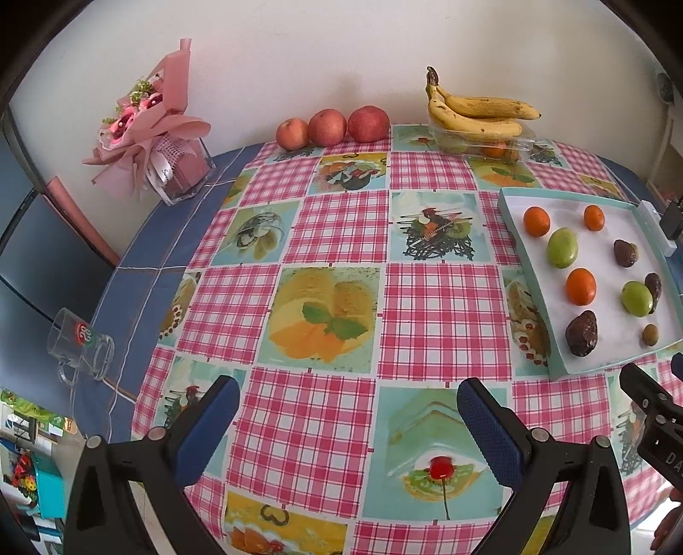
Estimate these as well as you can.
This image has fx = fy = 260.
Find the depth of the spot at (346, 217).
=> 32.3 cm
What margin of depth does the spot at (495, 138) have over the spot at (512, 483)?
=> 23.7 cm
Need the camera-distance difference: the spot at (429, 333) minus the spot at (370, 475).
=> 5.6 cm
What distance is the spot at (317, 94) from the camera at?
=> 41.9 cm
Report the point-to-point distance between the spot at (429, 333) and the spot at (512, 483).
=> 17.9 cm
